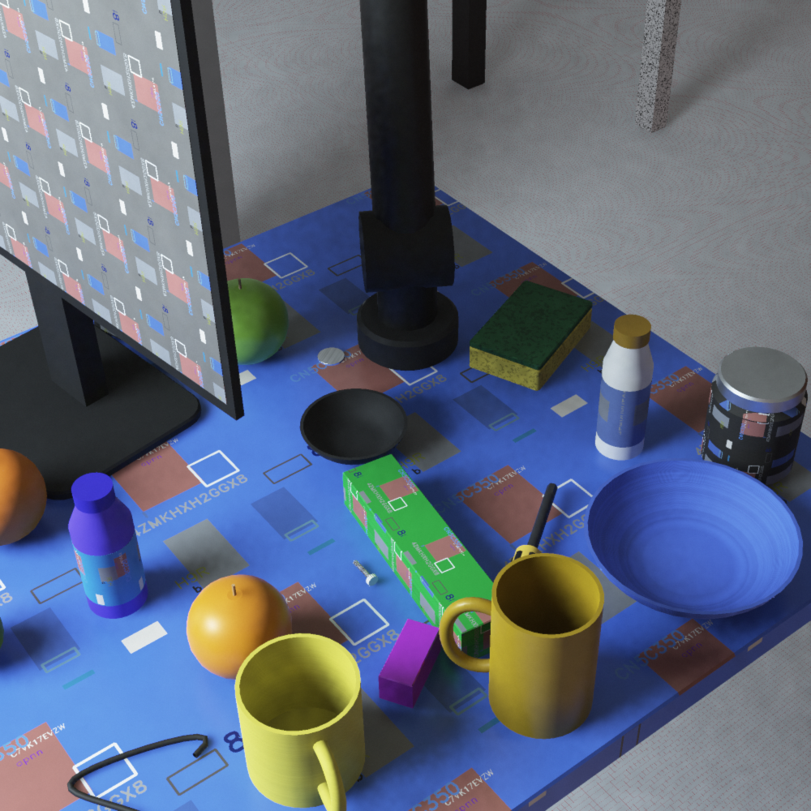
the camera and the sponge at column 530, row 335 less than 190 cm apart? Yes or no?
Yes
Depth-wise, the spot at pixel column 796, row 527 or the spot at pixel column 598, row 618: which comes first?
The spot at pixel column 598, row 618 is nearer the lens.
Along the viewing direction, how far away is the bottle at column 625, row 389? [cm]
That's 112.7 cm.
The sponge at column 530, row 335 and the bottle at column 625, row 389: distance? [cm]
16.1 cm
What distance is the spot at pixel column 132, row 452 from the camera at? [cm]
Maybe 118.4 cm.
